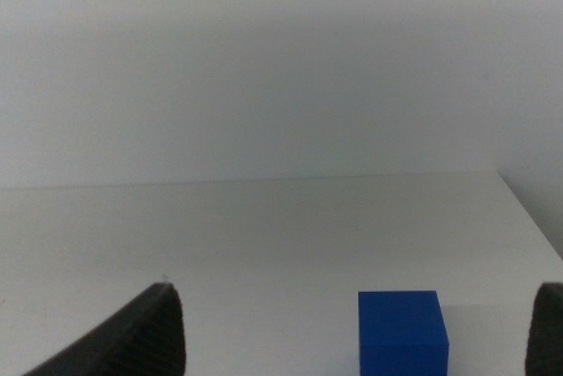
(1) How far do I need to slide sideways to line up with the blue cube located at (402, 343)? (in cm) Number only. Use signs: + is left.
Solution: -3.7
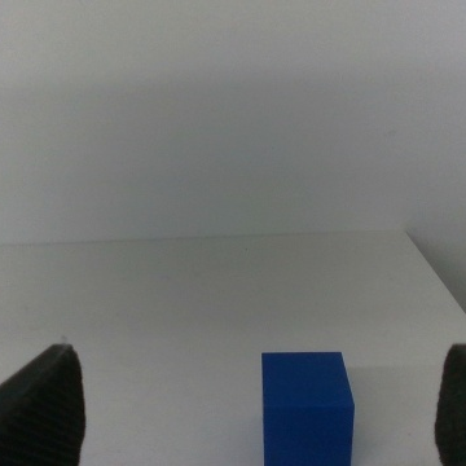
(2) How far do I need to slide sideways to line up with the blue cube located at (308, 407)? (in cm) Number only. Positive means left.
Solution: -3.7
